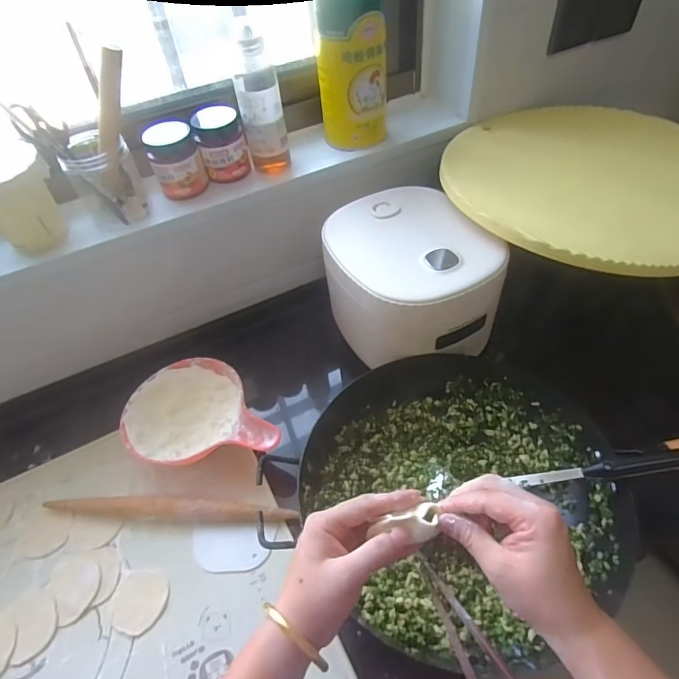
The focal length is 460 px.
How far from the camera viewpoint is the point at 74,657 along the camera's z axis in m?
0.490

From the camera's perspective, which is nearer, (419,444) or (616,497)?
(616,497)

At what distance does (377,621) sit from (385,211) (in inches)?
19.45

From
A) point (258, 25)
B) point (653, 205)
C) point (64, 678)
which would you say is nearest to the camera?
point (64, 678)

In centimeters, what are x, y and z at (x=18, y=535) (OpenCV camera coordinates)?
(-40.4, 24.6, 57.4)

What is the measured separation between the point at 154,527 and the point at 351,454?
0.845ft

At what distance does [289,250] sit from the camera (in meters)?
0.866

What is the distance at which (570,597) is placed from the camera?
0.288m

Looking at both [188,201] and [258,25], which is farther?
[258,25]

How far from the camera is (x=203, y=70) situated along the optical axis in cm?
76.3

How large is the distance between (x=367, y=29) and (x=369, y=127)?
0.410 feet

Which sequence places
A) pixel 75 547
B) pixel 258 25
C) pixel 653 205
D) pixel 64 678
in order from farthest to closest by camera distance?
pixel 258 25
pixel 653 205
pixel 75 547
pixel 64 678

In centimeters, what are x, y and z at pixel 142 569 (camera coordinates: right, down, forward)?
(-23.4, 27.2, 54.1)

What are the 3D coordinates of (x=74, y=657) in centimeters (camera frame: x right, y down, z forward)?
(-28.4, 34.1, 49.1)

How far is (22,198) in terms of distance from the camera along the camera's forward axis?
0.570 meters

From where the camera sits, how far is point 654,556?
1081 mm

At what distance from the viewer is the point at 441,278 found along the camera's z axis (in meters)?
0.553

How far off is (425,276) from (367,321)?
0.093 metres

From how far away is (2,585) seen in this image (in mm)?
539

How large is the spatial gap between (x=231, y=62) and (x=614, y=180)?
2.110 feet

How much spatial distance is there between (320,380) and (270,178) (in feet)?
1.712

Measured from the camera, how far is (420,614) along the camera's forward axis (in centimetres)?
44.9

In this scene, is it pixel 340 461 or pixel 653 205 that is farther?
pixel 653 205
